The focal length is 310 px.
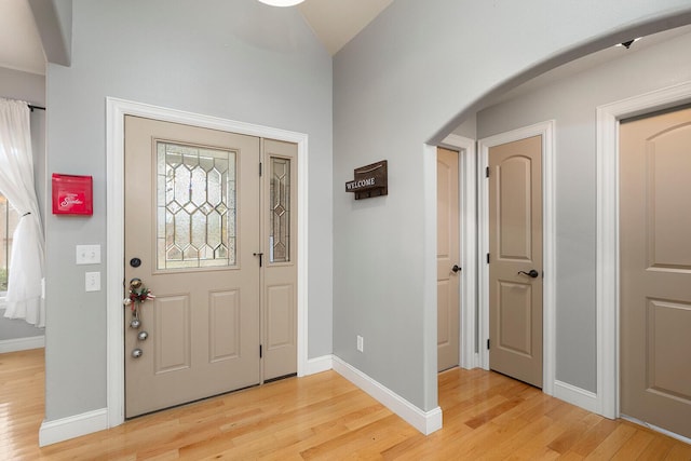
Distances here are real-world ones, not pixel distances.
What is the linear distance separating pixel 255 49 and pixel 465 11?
1.76 metres

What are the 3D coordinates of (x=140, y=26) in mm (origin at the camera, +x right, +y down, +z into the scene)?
(-1480, -1477, 2248)

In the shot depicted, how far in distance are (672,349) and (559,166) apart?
147 centimetres

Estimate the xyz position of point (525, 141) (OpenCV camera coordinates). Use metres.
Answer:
(1.62, -0.80, 2.80)

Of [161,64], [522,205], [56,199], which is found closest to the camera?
[56,199]

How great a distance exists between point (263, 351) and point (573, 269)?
266 cm

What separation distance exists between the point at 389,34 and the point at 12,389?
4.24 metres

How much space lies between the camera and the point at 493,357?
10.0ft

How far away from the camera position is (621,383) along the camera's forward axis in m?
2.28

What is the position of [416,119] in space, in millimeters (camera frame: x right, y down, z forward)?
(500, -787, 2197)

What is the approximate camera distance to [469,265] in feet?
10.2

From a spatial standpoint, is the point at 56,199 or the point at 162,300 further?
the point at 162,300

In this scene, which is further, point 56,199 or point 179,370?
point 179,370

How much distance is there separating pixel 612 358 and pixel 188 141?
3.58 metres

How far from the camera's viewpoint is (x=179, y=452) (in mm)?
1893

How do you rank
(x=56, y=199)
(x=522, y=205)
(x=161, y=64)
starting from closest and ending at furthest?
1. (x=56, y=199)
2. (x=161, y=64)
3. (x=522, y=205)

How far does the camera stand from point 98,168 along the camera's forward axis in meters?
2.11

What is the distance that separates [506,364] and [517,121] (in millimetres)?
2265

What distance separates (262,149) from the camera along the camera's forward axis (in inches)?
108

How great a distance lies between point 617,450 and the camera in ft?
6.31

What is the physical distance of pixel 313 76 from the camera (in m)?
3.03

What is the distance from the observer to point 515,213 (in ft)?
9.41

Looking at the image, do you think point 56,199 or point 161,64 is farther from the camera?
point 161,64
